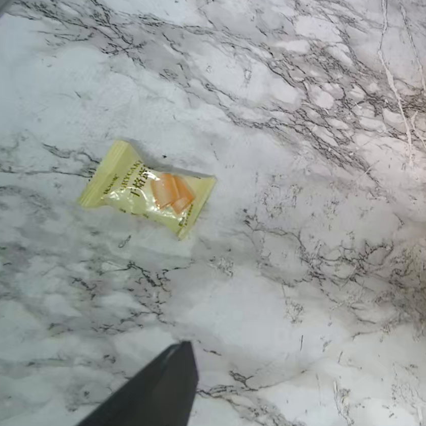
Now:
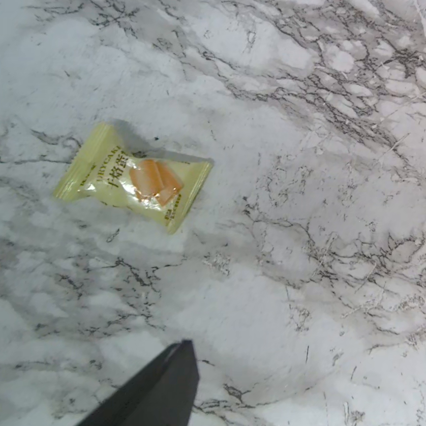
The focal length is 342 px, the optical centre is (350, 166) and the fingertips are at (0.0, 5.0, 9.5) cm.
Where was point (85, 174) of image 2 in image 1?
[107, 183]
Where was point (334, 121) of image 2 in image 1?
[319, 148]
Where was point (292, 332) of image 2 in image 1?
[288, 324]
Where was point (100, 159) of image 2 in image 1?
[122, 171]
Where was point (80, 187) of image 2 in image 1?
[103, 195]
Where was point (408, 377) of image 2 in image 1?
[384, 358]
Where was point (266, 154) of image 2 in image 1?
[262, 173]
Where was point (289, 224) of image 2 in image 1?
[284, 232]
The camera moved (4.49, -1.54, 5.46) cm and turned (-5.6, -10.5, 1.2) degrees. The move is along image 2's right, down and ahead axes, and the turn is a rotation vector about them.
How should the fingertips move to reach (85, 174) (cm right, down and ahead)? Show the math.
In image 1: (107, 183)
Lens distortion: small
With the camera's turn undone = (107, 183) rotated by (5.6, 10.5, -1.2) degrees = (191, 153)
Shift in x = 191 - 85 = 106 px
Pixels from centre = 191 - 350 = -159 px
Depth = (focal length · move right - pixels from centre · move ahead) / shift = (342 · 4.49 - (-159) · 5.46) / 106 = (1535.58 - (-868.14)) / 106 = 2403.72 / 106 = 22.7 cm
Right of the camera = (x - centre x) · depth / focal length = (85 - 350) · 22.7 / 342 = -17.6 cm
Down from the camera = (y - centre y) · depth / focal length = (174 - 166) · 22.7 / 342 = 0.5 cm
From the fingertips = (right, down, depth) - fingertips = (-17.6, 0.5, 22.7) - (0.0, 5.0, 9.5) = (-17.6, -4.5, 13.2) cm
Between the fingers? no
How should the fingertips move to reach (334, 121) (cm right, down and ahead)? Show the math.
In image 1: (319, 148)
Lens distortion: small
With the camera's turn undone = (319, 148) rotated by (5.6, 10.5, -1.2) degrees = (381, 114)
Shift in x = 381 - 334 = 47 px
Pixels from centre = 381 - 350 = 31 px
Depth = (focal length · move right - pixels from centre · move ahead) / shift = (342 · 4.49 - 31 · 5.46) / 47 = (1535.58 - 169.26) / 47 = 1366.32 / 47 = 29.1 cm
Right of the camera ≈ -1.3 cm
Down from the camera ≈ -3.5 cm
From the fingertips = (right, down, depth) - fingertips = (-1.3, -3.5, 29.1) - (0.0, 5.0, 9.5) = (-1.3, -8.5, 19.6) cm
Between the fingers? no
